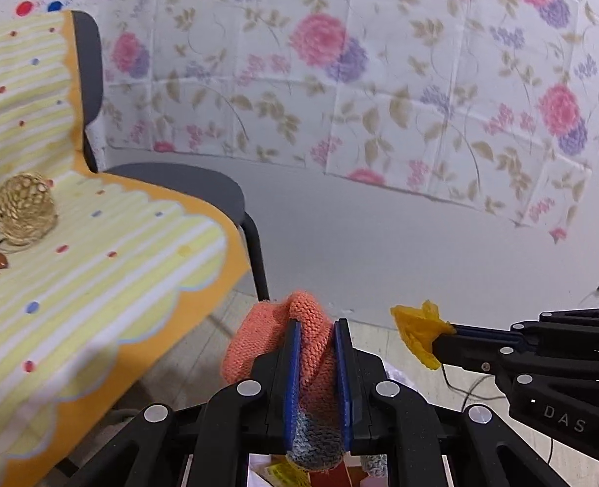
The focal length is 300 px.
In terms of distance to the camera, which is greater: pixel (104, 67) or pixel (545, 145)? Pixel (104, 67) is further.
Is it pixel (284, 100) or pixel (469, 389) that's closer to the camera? I'd say pixel (284, 100).
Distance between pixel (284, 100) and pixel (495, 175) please About 454mm.
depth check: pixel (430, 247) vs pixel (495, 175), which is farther That would be pixel (430, 247).
